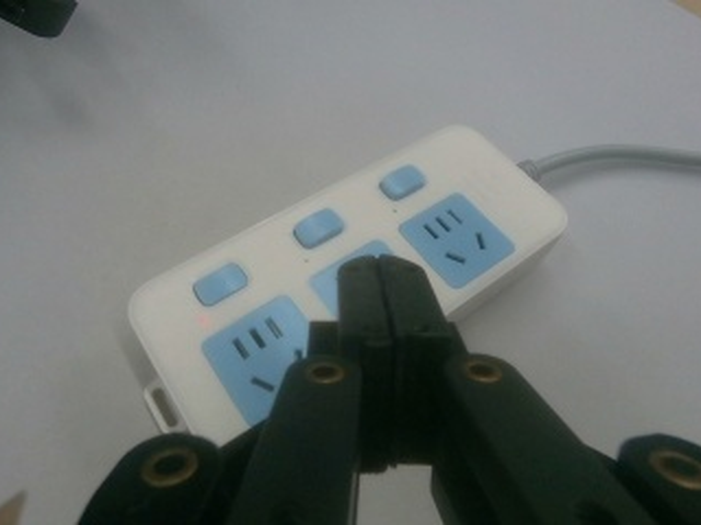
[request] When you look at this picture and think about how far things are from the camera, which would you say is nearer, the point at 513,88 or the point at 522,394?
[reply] Should be the point at 522,394.
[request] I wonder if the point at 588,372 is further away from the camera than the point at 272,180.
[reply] no
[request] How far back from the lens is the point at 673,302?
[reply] 0.213 metres.
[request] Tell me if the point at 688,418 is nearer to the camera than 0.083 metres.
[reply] no
